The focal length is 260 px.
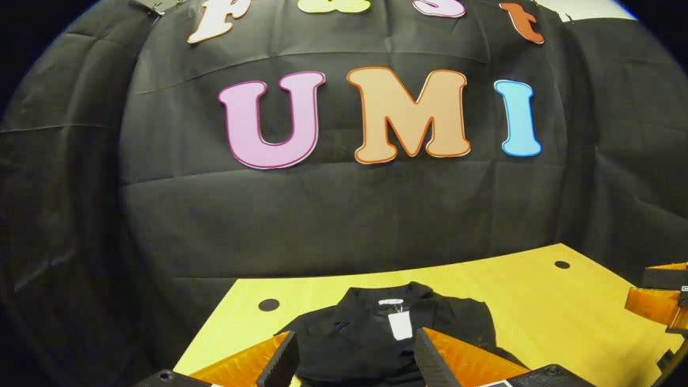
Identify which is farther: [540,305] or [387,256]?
[387,256]

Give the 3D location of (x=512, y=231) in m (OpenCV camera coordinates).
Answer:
(0.543, 0.126, 0.666)

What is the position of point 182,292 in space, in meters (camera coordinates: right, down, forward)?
(-0.572, 0.370, 0.675)

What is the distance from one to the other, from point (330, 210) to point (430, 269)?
333 millimetres

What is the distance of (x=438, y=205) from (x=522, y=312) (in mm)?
406

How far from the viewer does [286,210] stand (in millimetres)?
673

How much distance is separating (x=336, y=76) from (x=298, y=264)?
611 millimetres

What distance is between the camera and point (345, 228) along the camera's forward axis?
68.5 centimetres

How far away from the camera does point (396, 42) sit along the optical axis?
585 millimetres

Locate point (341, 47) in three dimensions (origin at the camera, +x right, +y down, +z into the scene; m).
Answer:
(-0.013, -0.473, 0.597)

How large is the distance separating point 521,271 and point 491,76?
2.138 ft

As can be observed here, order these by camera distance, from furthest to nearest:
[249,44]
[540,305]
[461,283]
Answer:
[249,44] > [461,283] > [540,305]

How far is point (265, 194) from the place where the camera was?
2.180 ft

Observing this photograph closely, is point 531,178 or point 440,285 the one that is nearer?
point 440,285

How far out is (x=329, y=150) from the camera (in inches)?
25.68

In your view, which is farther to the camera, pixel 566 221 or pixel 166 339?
pixel 566 221

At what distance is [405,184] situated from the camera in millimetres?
663

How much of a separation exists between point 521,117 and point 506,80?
14.3 cm

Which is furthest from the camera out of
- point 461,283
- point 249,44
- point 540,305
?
point 249,44

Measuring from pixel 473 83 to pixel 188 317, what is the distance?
130.2cm

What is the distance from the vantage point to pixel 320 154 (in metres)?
0.655

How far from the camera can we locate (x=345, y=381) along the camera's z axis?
246 mm

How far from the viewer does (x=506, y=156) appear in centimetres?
62.6
